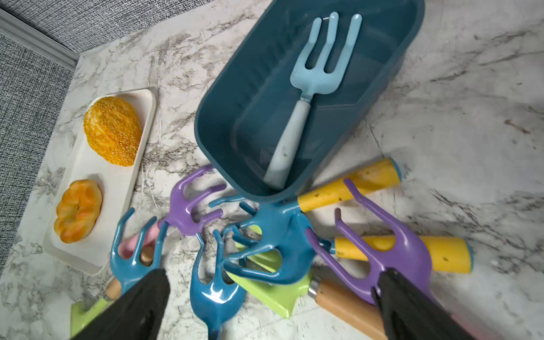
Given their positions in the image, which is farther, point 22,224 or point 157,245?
point 22,224

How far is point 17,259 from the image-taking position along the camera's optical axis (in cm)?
49.6

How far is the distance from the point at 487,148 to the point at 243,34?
1.176ft

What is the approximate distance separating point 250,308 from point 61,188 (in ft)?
1.675

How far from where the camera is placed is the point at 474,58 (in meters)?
0.216

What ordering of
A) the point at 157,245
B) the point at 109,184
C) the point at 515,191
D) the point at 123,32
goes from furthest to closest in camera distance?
the point at 123,32 → the point at 109,184 → the point at 157,245 → the point at 515,191

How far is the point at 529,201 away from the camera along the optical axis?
182 mm

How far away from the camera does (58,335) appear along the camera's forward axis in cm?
37.8

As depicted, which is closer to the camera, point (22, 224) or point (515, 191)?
point (515, 191)

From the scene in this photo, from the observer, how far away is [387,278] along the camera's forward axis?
0.099 metres

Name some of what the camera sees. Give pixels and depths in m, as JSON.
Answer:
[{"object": "yellow handle", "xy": [374, 177], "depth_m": 0.211}]

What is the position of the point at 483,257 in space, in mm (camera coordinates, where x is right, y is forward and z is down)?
(174, 187, 67)

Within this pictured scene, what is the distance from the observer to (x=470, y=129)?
0.676 feet

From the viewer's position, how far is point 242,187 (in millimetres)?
222

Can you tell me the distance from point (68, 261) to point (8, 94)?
1.467ft

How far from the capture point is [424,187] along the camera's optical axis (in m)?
0.213

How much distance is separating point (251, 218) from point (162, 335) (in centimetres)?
18.7

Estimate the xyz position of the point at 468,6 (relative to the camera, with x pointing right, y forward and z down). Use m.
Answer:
(0.210, 0.228, -0.163)
